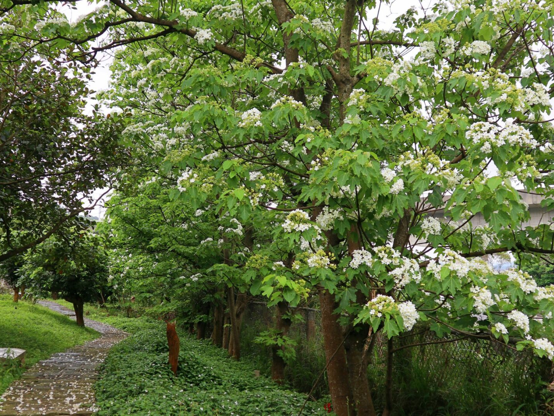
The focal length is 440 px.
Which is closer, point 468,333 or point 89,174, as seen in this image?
point 468,333

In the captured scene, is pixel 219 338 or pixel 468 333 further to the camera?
pixel 219 338

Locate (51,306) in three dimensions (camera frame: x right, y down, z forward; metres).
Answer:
(-15.96, 6.94, 31.76)

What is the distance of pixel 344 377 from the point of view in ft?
18.5

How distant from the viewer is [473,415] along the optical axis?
5281mm

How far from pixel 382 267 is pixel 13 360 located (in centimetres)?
867

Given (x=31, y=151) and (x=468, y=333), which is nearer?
(x=468, y=333)

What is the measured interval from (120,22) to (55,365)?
8463 mm

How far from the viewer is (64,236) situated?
9367 millimetres

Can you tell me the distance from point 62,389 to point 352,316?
5.96 m

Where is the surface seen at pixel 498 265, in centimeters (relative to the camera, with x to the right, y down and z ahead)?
(274, 71, 543)

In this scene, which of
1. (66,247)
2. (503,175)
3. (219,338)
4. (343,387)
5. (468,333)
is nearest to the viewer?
(503,175)

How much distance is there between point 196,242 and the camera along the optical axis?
396 inches

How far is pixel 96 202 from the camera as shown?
884cm

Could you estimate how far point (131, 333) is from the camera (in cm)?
2034

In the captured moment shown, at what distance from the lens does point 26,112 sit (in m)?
7.52

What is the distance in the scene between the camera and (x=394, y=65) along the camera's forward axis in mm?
4294

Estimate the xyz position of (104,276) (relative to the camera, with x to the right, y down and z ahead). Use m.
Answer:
(-7.28, 2.90, 18.89)

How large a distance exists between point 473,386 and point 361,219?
9.64ft

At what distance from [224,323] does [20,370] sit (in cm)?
640

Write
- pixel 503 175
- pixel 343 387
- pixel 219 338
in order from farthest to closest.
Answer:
pixel 219 338 → pixel 343 387 → pixel 503 175

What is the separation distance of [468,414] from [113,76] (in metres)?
13.3

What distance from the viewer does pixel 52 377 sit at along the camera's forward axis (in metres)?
9.05
